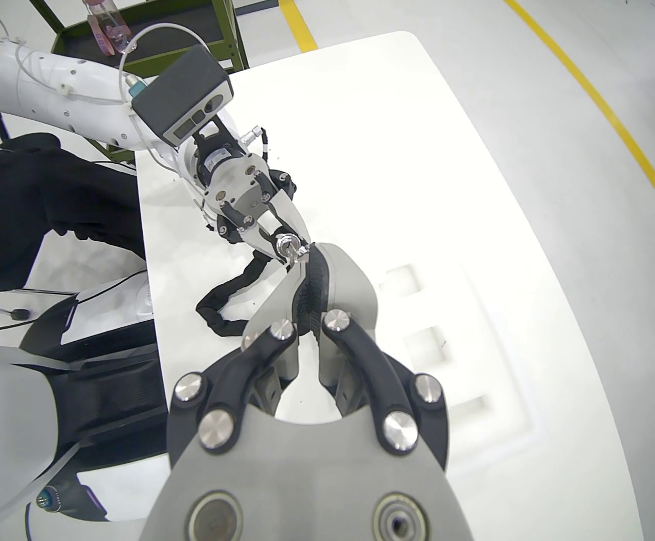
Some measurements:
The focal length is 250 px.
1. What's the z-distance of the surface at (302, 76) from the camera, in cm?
About 46.1 cm.
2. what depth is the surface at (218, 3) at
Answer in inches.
24.1 in or so.
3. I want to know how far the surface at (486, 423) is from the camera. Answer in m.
It's about 0.274 m away.
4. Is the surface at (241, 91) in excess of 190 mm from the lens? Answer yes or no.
Yes.
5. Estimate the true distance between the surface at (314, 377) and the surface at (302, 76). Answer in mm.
About 543 mm apart.
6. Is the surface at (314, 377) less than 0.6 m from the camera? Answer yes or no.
Yes.
